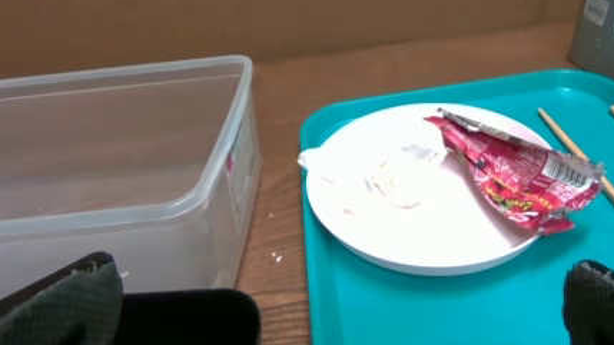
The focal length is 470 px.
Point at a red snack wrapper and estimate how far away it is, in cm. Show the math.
Location: (538, 183)
Edges: (495, 207), (518, 139)
Span in pixels = √((518 - 495)² + (207 - 139)²) = 72 px
Actual span ≈ 5.1 cm
Depth = focal length · actual span / span in pixels = 470 · 5.1 / 72 = 33.3 cm
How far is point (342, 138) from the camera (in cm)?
38.8
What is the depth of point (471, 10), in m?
0.604
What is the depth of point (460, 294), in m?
0.280
